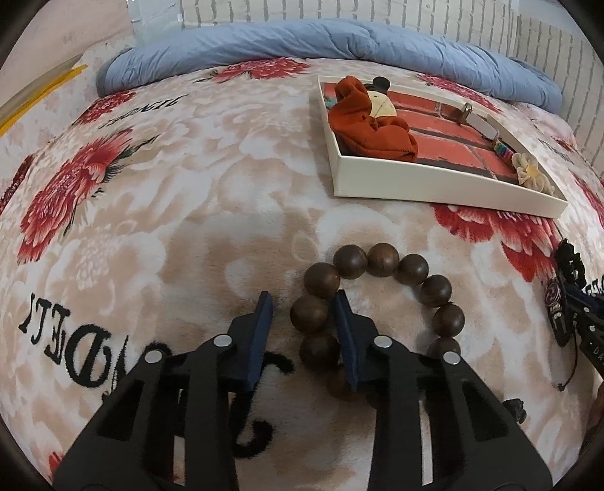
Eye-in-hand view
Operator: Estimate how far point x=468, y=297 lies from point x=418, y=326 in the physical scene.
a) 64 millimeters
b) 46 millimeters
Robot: b) 46 millimeters
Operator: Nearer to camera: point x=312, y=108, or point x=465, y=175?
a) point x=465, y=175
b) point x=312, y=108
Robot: a) point x=465, y=175
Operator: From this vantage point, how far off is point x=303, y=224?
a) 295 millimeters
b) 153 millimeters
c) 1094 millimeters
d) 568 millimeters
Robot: b) 153 millimeters
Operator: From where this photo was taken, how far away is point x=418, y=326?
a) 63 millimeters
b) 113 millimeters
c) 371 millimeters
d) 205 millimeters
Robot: b) 113 millimeters
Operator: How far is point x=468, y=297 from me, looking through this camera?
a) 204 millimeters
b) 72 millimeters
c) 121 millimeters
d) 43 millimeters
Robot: c) 121 millimeters
